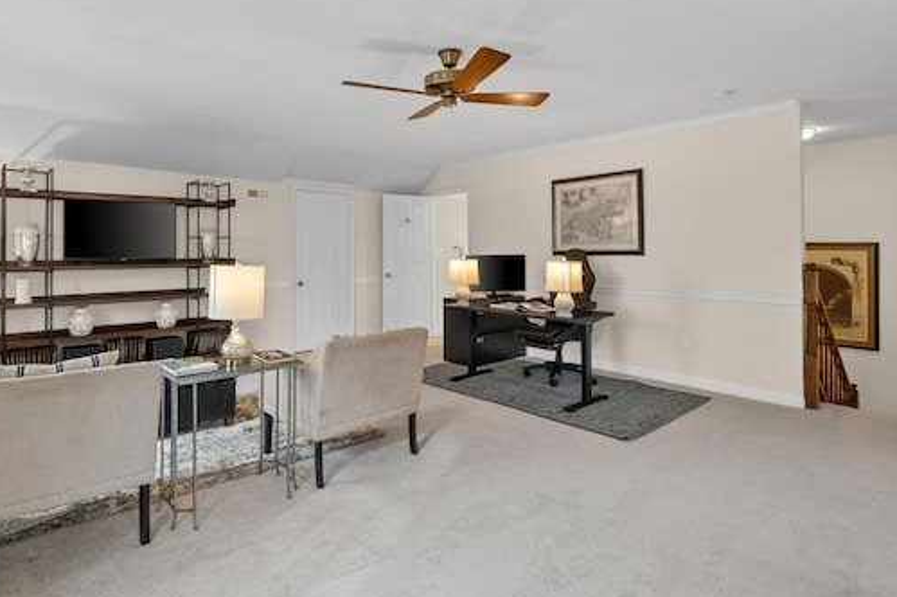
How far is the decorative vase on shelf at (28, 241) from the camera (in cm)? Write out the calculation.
Edges: (26, 223), (26, 264)
Physical size ≈ 35.9 cm
Apparent size = 264 − 223 = 41 px
Focal length ≈ 540 px
Distance = focal length × physical size ÷ apparent size = 540 × 35.9 ÷ 41 = 472.8 cm
